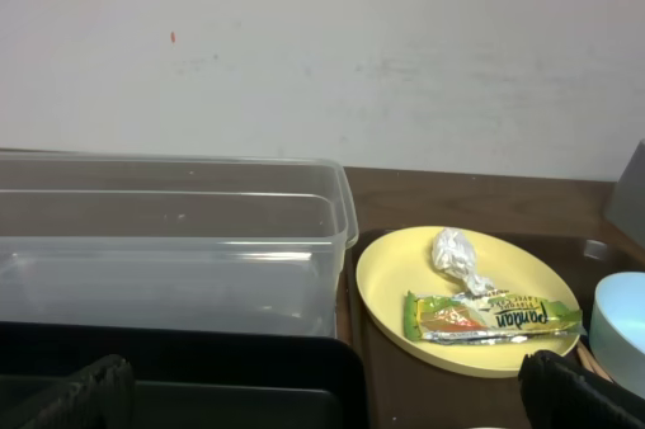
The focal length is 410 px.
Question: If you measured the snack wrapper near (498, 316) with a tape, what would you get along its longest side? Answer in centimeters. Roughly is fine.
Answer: 14 centimeters

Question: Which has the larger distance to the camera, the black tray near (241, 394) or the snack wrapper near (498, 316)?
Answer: the snack wrapper

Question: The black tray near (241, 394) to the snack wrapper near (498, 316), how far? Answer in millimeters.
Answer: 208 millimeters

